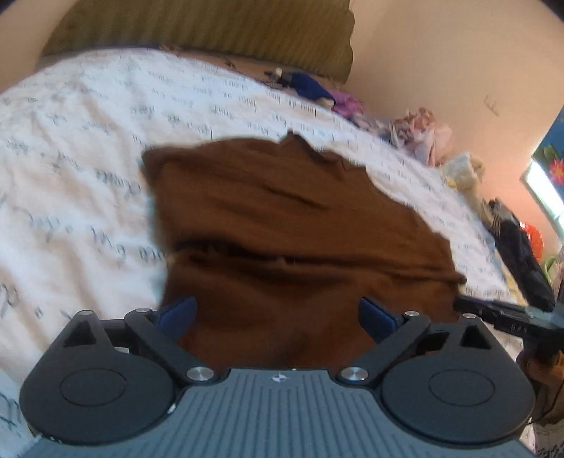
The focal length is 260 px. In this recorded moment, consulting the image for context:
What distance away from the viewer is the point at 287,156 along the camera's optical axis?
353 millimetres

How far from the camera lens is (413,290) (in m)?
0.284

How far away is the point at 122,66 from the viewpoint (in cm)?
30.9

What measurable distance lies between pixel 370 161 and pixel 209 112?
33.3 centimetres

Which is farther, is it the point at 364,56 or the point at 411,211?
the point at 364,56

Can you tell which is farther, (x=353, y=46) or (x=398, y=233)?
(x=353, y=46)

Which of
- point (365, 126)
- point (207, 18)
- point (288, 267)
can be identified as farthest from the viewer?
point (365, 126)

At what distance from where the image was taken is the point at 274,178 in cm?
30.1

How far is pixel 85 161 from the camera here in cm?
17.9

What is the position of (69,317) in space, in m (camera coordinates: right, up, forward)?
(-0.120, -0.047, 0.111)

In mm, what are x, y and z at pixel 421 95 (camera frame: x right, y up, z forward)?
(1168, 1137, 1666)

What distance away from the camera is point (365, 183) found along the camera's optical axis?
1.385 ft

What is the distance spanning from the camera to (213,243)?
0.597ft

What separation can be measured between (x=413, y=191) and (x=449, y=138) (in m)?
0.669

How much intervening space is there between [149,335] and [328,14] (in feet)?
5.545

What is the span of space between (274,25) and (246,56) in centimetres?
21.7

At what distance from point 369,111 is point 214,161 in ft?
5.121

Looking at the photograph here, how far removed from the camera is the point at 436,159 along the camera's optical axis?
2.874ft

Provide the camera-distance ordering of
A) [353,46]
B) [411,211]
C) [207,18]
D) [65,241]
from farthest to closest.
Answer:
1. [353,46]
2. [207,18]
3. [411,211]
4. [65,241]

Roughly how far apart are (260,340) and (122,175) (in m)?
0.175

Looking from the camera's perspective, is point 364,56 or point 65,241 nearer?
point 65,241

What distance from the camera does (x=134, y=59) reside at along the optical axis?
1.106ft

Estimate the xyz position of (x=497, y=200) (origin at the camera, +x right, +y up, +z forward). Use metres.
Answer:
(1.180, 0.191, 1.029)
